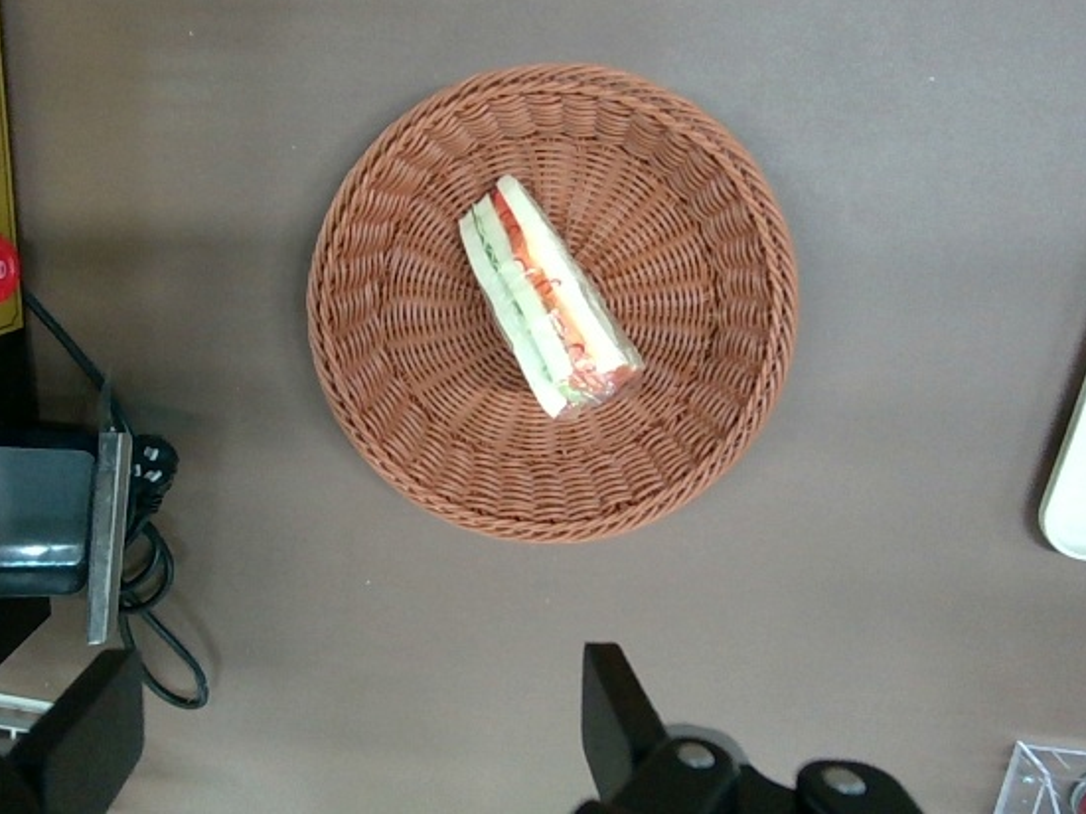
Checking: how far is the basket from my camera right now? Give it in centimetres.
About 52.3 cm.
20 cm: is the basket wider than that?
Yes.
